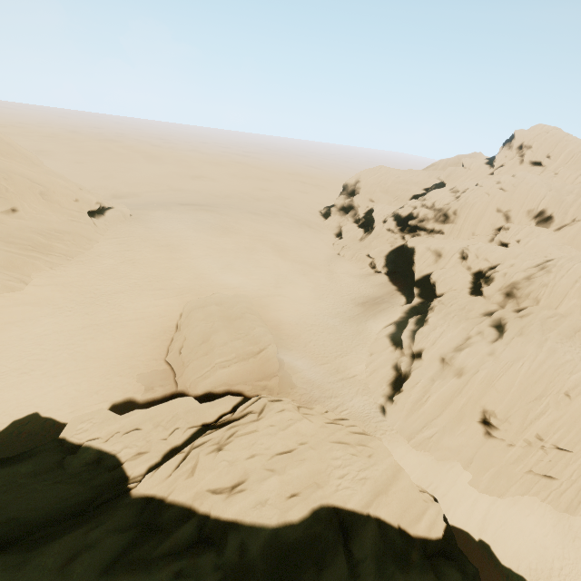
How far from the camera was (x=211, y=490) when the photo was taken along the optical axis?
888cm

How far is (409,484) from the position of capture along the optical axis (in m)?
10.8

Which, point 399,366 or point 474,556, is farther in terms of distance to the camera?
point 399,366

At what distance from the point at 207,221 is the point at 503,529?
4679 centimetres

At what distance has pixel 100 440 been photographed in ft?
39.5

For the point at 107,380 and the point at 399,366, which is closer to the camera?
the point at 107,380

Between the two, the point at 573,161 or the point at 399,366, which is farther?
the point at 573,161

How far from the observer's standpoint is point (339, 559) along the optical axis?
27.3ft

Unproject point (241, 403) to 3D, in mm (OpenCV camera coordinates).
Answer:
(-2379, 5435, 13969)

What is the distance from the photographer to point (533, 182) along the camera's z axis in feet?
133

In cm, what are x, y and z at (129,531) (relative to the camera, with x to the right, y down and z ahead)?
(-464, 694, 837)

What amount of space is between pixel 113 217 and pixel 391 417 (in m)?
40.5

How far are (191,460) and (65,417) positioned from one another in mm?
15797

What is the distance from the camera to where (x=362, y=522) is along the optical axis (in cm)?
920

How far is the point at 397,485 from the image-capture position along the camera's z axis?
34.9 ft

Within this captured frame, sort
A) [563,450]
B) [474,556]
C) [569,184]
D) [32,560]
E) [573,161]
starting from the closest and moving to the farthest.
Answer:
[32,560] < [474,556] < [563,450] < [569,184] < [573,161]

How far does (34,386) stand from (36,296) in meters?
8.87

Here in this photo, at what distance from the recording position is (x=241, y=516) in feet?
26.3

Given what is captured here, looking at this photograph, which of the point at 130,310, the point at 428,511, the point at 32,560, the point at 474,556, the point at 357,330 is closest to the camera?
the point at 32,560

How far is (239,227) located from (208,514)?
144 ft

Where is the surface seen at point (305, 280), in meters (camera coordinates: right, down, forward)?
(2.16, -1.50, 41.88)

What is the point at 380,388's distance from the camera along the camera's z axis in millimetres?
26859

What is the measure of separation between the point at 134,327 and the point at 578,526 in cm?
3819
